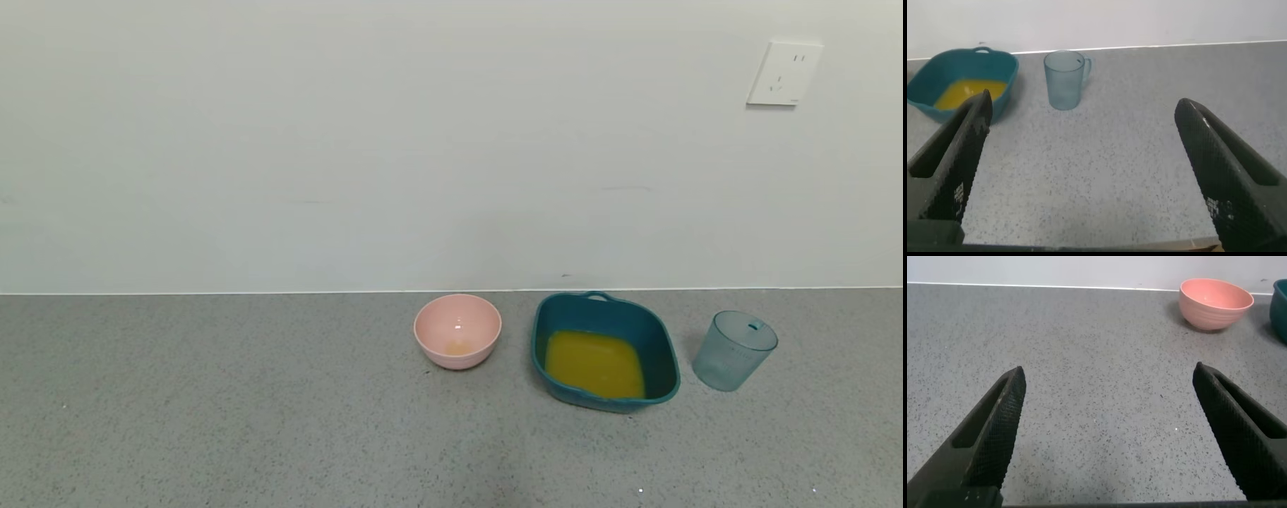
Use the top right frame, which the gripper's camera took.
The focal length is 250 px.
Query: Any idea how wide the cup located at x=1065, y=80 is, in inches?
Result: 3.2 in.
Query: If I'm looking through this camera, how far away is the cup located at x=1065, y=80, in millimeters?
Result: 506 mm.
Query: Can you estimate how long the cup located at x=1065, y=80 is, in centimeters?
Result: 12.9 cm.
